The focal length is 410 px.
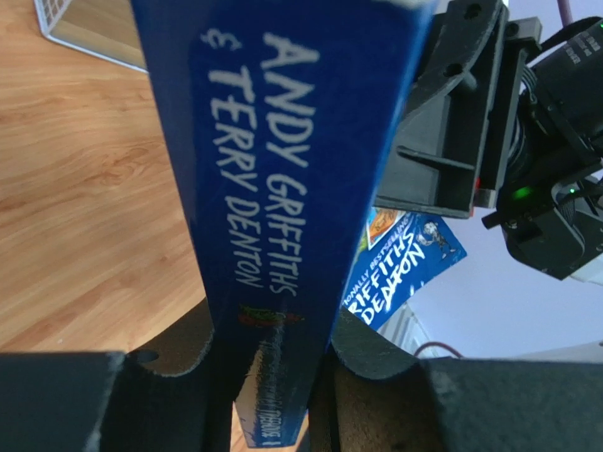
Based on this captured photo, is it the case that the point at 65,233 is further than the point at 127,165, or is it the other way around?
the point at 127,165

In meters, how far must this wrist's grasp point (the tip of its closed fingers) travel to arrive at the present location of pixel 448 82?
0.108

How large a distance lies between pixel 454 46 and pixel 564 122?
10.6 cm

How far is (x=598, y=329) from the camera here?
734 millimetres

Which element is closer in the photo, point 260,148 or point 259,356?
point 260,148

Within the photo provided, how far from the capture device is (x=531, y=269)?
73.8cm

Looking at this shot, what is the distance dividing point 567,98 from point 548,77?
17mm

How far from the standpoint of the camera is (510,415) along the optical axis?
32 millimetres

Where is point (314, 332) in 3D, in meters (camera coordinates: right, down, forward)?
(0.002, 0.022, 0.084)

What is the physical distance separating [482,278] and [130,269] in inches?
25.14

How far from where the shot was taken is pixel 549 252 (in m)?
0.282

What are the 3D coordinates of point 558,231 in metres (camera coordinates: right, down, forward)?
(0.165, 0.004, 0.271)

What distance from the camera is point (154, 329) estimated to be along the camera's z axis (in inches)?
14.81

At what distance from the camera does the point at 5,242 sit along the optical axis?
30.3 cm

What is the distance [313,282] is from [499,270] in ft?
2.544

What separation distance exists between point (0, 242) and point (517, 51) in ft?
1.189

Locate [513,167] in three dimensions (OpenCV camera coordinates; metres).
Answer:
(0.132, -0.037, 0.263)

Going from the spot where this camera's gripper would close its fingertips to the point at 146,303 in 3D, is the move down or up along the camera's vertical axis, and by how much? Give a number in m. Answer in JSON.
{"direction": "down", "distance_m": 0.054}

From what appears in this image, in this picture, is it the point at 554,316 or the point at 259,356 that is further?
the point at 554,316

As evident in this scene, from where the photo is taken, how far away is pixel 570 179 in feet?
0.876

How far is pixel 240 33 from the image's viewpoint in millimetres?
42

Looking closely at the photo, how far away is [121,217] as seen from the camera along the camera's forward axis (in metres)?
0.398

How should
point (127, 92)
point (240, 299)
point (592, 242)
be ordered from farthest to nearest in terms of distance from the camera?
point (127, 92) > point (592, 242) > point (240, 299)

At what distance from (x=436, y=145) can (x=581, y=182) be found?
0.166 m

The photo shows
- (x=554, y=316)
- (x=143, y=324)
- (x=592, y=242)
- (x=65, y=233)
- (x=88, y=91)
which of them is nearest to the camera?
(x=592, y=242)

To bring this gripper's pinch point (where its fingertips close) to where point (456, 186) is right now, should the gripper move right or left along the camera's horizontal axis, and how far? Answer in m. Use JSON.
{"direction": "right", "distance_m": 0.080}

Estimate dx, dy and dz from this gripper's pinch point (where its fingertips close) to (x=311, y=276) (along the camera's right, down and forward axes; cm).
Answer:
(1.2, -1.1, -7.7)
